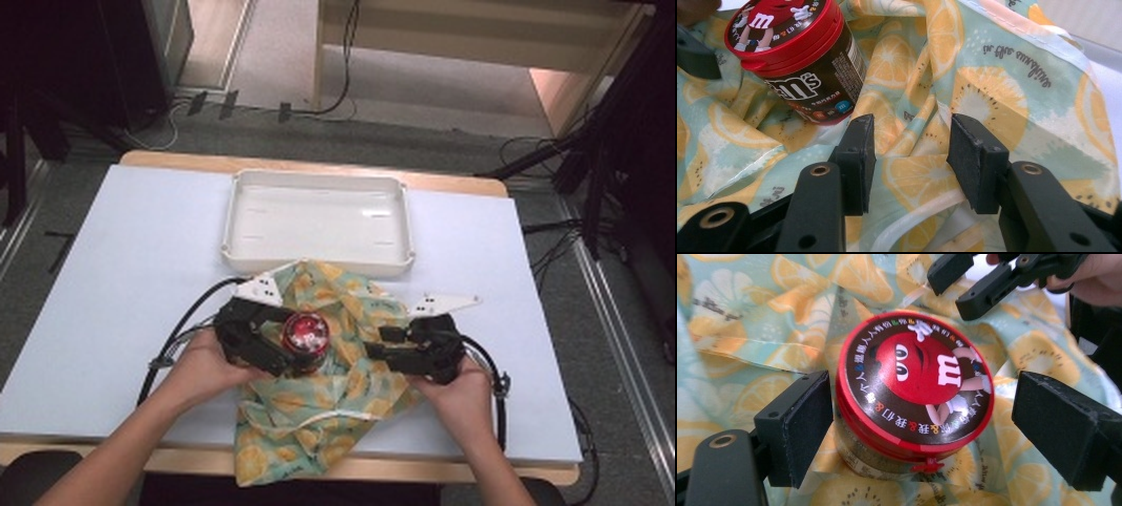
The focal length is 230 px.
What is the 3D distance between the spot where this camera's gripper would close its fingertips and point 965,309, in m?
0.07

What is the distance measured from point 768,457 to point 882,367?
0.05 m

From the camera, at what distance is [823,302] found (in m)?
0.13

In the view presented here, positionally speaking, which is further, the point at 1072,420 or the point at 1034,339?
the point at 1034,339

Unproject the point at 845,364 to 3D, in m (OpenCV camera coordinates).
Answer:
(-0.020, -0.006, 0.083)

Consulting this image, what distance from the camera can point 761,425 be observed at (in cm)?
6.2

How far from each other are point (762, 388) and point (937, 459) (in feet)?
0.29

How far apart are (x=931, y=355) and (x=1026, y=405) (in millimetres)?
43

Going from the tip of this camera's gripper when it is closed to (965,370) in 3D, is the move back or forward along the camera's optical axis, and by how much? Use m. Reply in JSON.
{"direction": "back", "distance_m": 0.019}

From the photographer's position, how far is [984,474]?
5.82 inches

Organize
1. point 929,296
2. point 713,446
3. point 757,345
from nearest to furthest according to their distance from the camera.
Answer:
point 713,446 → point 757,345 → point 929,296

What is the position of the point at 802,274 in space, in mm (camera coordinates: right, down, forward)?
(-58, -63, 135)

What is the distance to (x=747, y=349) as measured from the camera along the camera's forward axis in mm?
110

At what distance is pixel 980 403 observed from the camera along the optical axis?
8.8 centimetres

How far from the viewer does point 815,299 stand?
0.13 m

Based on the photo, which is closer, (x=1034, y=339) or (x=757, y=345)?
(x=757, y=345)

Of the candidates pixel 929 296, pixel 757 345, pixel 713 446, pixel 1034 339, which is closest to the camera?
pixel 713 446

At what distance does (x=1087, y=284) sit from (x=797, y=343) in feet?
0.77

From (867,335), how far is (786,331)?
5.2cm

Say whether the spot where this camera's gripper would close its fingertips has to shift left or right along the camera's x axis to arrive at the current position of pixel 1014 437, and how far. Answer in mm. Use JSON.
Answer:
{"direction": "right", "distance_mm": 54}

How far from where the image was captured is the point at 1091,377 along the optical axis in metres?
0.14

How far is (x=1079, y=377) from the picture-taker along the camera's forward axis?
14.0 cm

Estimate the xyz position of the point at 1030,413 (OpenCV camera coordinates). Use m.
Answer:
(0.051, 0.013, 0.087)

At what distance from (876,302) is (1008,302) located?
97 mm

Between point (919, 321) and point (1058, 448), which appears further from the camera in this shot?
point (919, 321)

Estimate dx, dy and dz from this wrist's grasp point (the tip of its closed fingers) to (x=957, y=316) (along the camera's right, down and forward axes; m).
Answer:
(0.037, -0.058, 0.068)

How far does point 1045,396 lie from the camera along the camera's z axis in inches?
3.15
